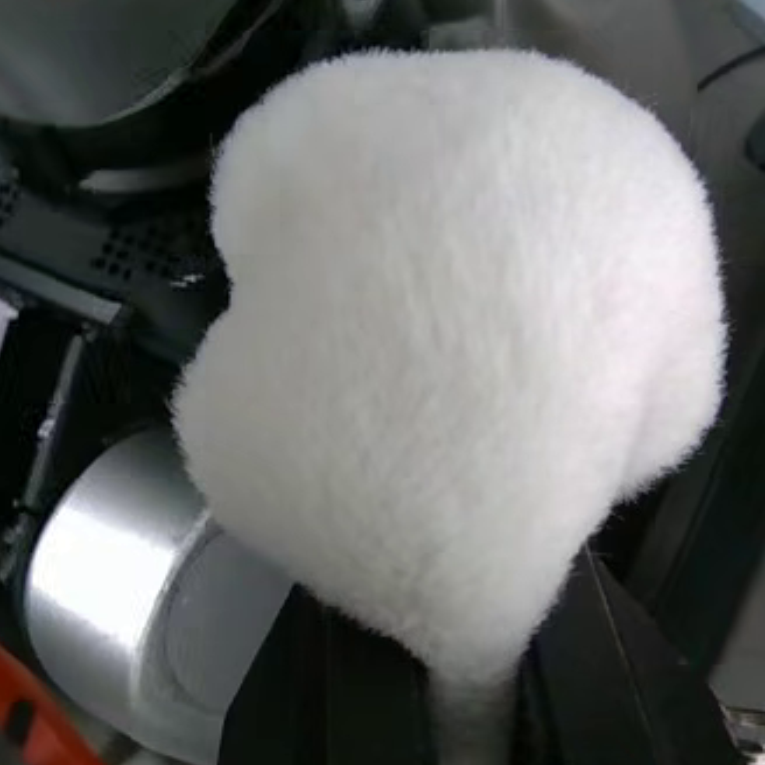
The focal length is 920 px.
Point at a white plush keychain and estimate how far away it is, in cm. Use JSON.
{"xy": [448, 351], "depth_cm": 5.9}
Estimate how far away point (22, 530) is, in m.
0.246
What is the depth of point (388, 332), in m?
0.060
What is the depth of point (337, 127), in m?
0.065
